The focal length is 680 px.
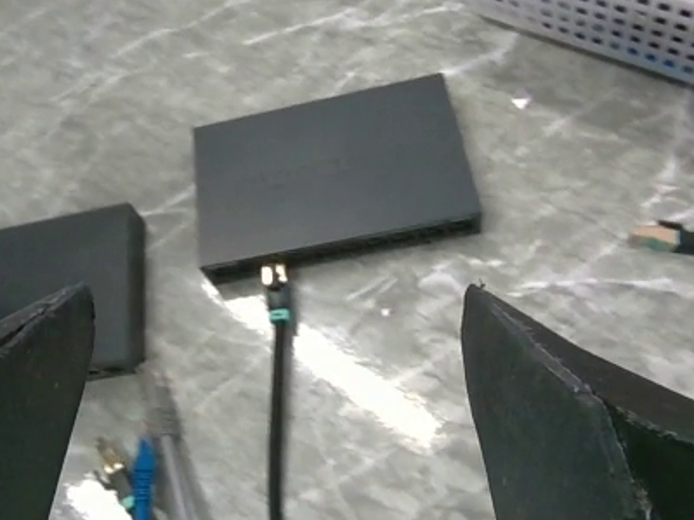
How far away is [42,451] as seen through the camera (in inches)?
4.74

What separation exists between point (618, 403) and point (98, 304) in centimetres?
33.8

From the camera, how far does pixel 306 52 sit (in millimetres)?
468

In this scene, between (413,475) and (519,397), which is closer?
(519,397)

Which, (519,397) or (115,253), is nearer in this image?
(519,397)

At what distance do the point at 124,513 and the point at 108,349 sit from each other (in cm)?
8.5

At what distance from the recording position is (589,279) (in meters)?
0.371

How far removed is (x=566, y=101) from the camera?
1.379 ft

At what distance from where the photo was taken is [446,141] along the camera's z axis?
1.281 ft

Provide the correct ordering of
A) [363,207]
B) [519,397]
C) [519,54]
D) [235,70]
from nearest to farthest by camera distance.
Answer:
[519,397], [363,207], [519,54], [235,70]

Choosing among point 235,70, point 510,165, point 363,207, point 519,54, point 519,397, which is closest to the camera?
point 519,397

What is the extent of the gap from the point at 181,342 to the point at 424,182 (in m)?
0.164

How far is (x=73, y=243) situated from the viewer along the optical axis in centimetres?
39.7

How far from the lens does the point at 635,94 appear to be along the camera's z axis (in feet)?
1.364

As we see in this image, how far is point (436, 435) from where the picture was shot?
0.348m

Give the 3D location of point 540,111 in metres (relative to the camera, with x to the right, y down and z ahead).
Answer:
(0.117, -0.091, 0.420)

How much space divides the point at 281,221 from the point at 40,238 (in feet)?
0.494

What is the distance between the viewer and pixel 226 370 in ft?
1.238

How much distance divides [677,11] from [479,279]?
16.7 cm

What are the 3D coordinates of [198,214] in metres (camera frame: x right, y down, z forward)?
(-0.087, -0.027, 0.394)

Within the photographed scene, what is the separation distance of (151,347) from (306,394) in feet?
0.314

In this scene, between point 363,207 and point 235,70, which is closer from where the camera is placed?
point 363,207

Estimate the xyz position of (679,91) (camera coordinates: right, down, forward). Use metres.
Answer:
(0.197, -0.101, 0.412)
